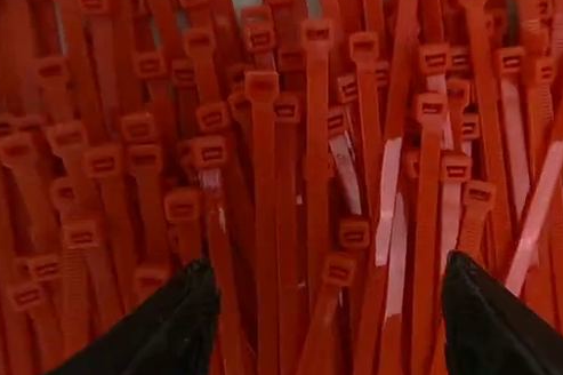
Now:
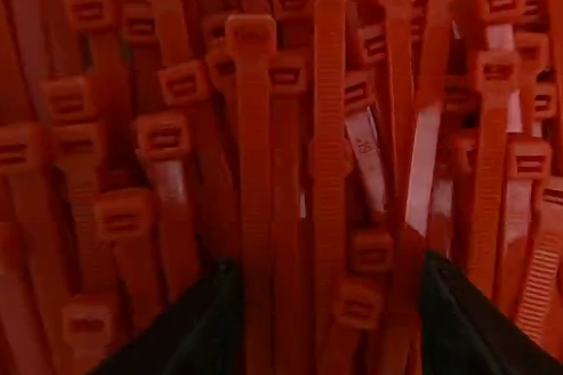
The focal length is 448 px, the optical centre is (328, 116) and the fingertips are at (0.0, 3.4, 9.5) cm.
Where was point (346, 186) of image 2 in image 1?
[328, 186]
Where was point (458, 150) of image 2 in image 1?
[407, 162]
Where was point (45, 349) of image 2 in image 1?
[119, 299]
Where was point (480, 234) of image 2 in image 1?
[423, 222]
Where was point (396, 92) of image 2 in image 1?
[365, 121]
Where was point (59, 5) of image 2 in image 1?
[129, 61]
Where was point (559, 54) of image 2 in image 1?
[480, 93]
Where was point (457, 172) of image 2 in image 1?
[407, 177]
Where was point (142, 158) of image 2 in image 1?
[190, 166]
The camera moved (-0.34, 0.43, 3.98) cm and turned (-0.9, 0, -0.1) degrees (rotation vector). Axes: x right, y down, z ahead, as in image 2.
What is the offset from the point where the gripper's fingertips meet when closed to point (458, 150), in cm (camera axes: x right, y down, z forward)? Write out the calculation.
In image 1: (407, 162)
Lens distortion: small
Corrected for the turn = (407, 162) rotated by (0.9, 0, 0.1) degrees = (407, 155)
Parallax in x = 407 - 458 = -51 px
Pixels from centre = 407 - 328 = 79 px
Depth = (focal length * move right - pixels from centre * move ahead) / parallax = (448 * (-0.34) - 79 * 3.98) / (-51) = (-152.32 - 314.42) / (-51) = -466.74 / (-51) = 9.2 cm
Right of the camera = (x - centre x) * depth / focal length = (458 - 328) * 9.2 / 448 = 2.7 cm
Down from the camera = (y - centre y) * depth / focal length = (150 - 116) * 9.2 / 448 = 0.7 cm
Offset = (right, down, depth) - fingertips = (2.7, 0.7, 9.2) - (0.0, 3.4, 9.5) = (2.7, -2.7, -0.3) cm
Between the fingers? no
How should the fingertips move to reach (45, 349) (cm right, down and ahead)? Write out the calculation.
In image 1: (119, 299)
Lens distortion: small
Corrected for the turn = (119, 299) rotated by (0.9, 0, 0.1) degrees = (120, 290)
Parallax in x = 120 - 45 = 75 px
Pixels from centre = 120 - 328 = -208 px
Depth = (focal length * move right - pixels from centre * move ahead) / parallax = (448 * (-0.34) - (-208) * 3.98) / 75 = (-152.32 - (-827.84)) / 75 = 675.52 / 75 = 9.0 cm
Right of the camera ≈ -5.8 cm
Down from the camera ≈ 4.8 cm
Offset = (right, down, depth) - fingertips = (-5.8, 4.8, 9.0) - (0.0, 3.4, 9.5) = (-5.8, 1.4, -0.5) cm
Between the fingers? no
